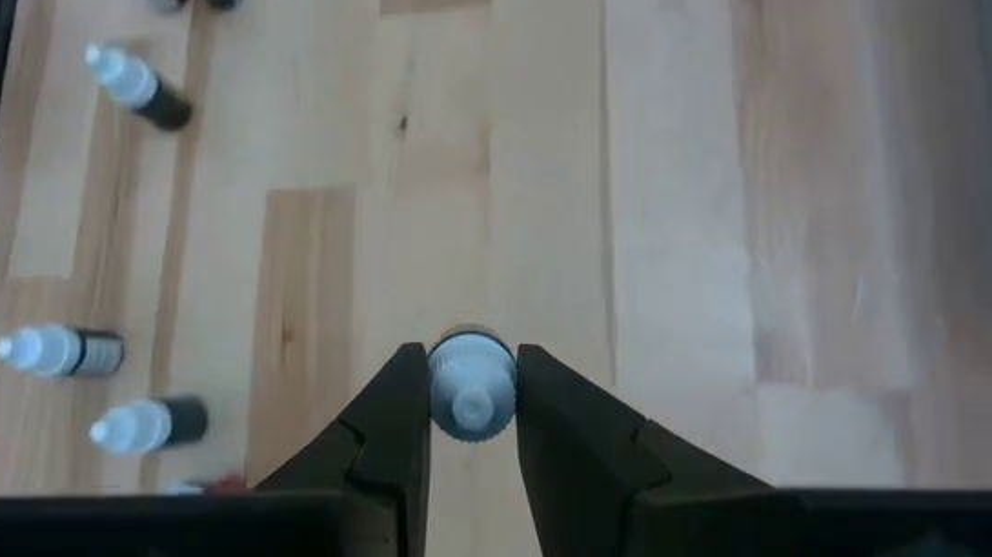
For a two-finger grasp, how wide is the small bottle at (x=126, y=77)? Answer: 0.7 in
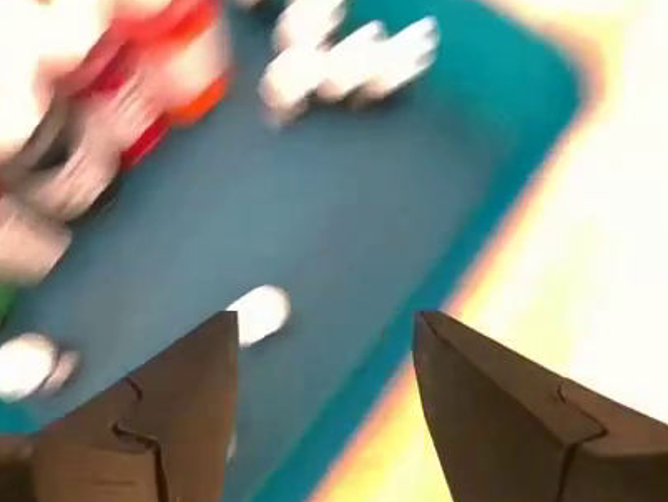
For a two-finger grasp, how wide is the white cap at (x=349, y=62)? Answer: 0.8 in
